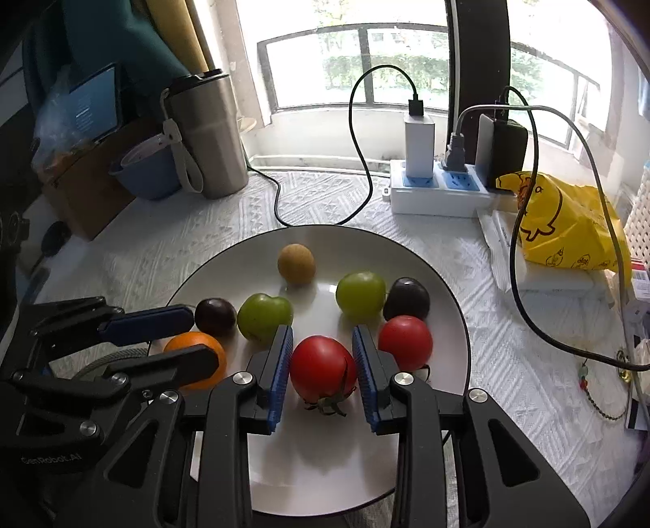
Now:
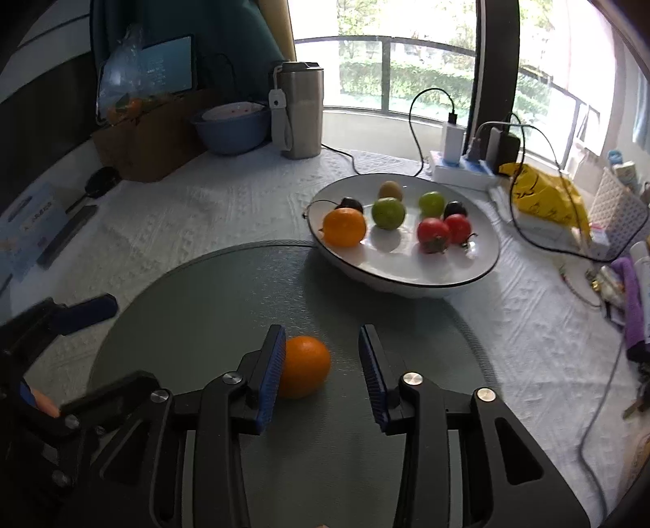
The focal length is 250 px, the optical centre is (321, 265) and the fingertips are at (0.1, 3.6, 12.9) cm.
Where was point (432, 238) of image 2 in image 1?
[316, 396]
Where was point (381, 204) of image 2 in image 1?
[251, 306]
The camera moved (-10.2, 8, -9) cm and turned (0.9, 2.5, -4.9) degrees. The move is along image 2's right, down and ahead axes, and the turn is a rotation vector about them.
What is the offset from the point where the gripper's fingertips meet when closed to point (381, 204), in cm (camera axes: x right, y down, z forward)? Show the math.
In image 1: (251, 306)
Lens distortion: small
Without the rotation = (251, 306) rotated by (-0.9, -2.5, 4.9) degrees = (235, 304)
Disparity in x = 235 − 381 = -146 px
Pixels from centre = 235 − 321 = -86 px
Depth = (focal length × move right − pixels from centre × move ahead) / disparity = (250 × (-10.2) − (-86) × (-9)) / (-146) = (-2550 − 774) / (-146) = -3324 / (-146) = 22.8 cm
Right of the camera ≈ 5.7 cm
Down from the camera ≈ -5.8 cm
Offset = (right, down, depth) − fingertips = (5.7, -5.8, 22.8) − (0.1, 3.6, 12.9) = (5.6, -9.4, 9.9) cm
Between the fingers? no
